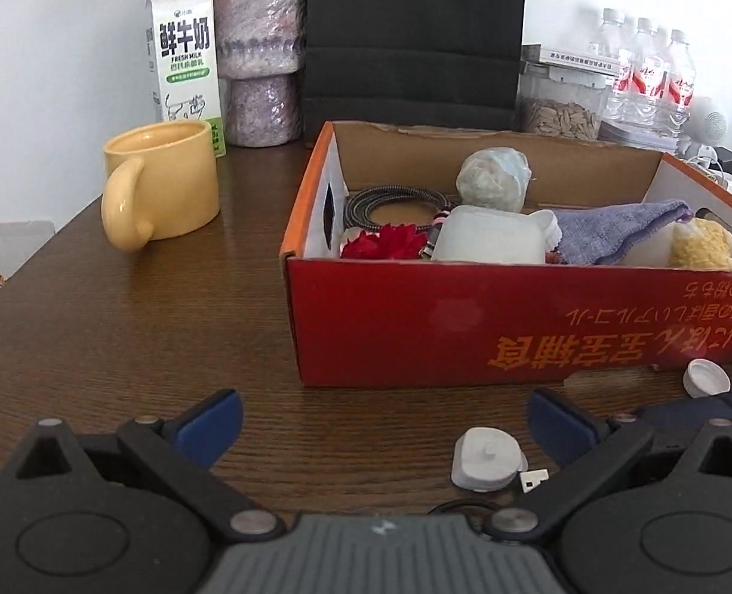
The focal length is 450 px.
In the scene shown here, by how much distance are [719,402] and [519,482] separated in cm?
9.3

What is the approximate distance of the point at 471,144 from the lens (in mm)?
351

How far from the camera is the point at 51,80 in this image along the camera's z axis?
55.7 cm

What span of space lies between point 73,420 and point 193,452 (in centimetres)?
12.6

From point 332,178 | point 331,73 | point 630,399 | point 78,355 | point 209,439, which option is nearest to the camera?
point 209,439

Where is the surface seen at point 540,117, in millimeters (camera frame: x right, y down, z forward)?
(210, -217, 478)

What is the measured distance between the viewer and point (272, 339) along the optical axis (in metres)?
0.232

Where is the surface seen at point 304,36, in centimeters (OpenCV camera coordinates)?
(-7.6, -31.0, 46.5)

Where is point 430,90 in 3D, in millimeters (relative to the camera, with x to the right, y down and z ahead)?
(74, -241, 478)

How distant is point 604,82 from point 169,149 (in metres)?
0.473

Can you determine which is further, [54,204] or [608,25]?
[54,204]

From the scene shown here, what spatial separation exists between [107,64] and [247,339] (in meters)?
0.610

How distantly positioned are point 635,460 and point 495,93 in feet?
1.608

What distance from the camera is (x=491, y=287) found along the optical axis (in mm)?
166

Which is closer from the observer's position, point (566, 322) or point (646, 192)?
point (566, 322)

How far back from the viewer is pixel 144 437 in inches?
3.29

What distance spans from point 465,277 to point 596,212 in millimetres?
168

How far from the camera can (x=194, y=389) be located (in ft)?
0.658

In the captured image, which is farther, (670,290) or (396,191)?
(396,191)

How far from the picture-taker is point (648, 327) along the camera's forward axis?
0.181 m

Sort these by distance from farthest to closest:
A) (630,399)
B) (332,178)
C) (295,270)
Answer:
(332,178) > (630,399) > (295,270)

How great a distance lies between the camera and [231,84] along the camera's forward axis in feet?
1.604

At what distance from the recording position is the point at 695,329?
18.4 centimetres
